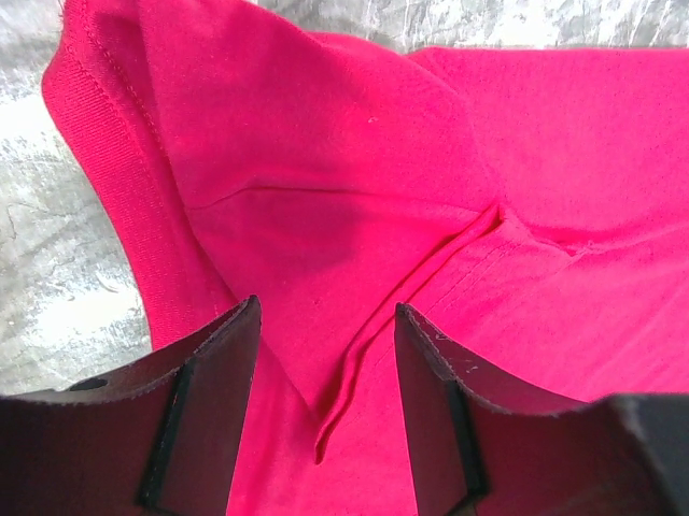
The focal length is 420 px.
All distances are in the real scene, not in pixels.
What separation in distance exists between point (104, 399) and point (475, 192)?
186 mm

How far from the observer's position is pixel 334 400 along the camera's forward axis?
22.0 cm

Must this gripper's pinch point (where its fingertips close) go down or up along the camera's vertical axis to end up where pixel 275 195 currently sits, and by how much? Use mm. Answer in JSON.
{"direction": "up", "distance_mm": 45}

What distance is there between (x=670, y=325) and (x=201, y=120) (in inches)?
14.27

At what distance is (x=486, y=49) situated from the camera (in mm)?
188

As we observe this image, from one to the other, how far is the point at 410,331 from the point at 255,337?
0.057 metres

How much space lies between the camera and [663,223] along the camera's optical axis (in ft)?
0.884

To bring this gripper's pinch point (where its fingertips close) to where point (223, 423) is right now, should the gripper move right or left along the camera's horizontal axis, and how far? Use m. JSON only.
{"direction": "left", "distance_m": 0.025}

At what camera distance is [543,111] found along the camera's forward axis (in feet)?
0.694

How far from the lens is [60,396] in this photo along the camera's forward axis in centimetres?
6.3

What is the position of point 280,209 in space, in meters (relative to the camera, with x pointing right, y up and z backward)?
(-0.026, 0.022, -0.177)

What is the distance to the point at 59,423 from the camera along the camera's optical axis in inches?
1.84

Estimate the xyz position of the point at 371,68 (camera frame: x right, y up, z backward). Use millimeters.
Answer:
(11, 75, -164)

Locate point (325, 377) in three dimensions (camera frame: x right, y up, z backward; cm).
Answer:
(-0.9, -5.9, -21.4)

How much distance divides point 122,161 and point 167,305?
5.8 cm

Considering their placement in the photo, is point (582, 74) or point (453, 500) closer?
point (453, 500)

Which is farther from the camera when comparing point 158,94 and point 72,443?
point 158,94

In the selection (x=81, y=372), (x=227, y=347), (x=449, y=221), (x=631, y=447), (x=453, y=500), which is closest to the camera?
(x=631, y=447)

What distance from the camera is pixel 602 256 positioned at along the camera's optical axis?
10.30 inches

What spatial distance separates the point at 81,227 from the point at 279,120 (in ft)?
0.273

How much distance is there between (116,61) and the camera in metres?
0.140

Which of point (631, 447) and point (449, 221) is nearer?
point (631, 447)

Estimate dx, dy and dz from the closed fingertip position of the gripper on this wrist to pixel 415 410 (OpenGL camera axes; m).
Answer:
(0.025, -0.021, 0.040)

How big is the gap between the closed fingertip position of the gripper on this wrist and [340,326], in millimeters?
59

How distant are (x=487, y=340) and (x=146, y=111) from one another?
0.214m

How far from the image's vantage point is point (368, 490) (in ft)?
0.838

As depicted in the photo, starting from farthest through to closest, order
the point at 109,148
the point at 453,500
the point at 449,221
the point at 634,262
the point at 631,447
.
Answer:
the point at 634,262, the point at 449,221, the point at 109,148, the point at 453,500, the point at 631,447
